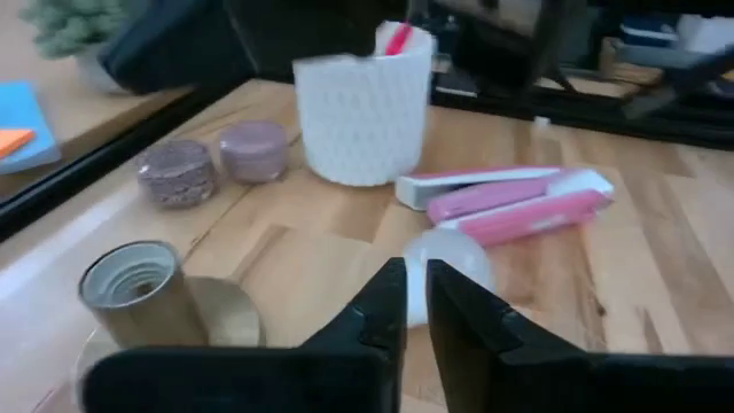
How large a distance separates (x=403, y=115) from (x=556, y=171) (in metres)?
0.144

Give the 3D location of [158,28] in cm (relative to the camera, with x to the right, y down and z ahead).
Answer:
(-5.7, -4.9, 9.9)

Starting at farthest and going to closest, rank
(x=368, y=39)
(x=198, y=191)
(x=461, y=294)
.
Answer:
(x=198, y=191)
(x=368, y=39)
(x=461, y=294)

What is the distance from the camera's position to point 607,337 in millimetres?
237

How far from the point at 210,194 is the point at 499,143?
312 millimetres

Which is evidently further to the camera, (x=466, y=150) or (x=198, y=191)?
(x=466, y=150)

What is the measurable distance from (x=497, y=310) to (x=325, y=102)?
25.8 cm

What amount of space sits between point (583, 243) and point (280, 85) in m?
0.439

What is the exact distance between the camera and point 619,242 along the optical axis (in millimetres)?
306

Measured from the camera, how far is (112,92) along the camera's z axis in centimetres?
46.9

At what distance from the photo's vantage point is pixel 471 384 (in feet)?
0.219

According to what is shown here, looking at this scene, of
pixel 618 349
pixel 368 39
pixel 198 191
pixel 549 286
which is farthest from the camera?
pixel 198 191

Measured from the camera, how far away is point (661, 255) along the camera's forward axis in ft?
0.970

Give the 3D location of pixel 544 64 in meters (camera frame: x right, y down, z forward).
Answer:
(0.050, -0.042, 0.106)

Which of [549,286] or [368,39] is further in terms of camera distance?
[549,286]

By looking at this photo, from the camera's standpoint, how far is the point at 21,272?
0.262 m

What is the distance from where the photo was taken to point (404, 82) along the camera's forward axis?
0.290 m

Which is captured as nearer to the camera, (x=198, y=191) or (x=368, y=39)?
(x=368, y=39)

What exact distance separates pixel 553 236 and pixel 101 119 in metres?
0.497

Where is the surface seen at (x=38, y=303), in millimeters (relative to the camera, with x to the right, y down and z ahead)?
(-219, 62, 242)

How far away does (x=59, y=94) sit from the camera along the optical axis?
0.475 metres

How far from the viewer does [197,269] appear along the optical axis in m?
0.270

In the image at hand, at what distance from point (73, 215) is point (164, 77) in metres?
0.283
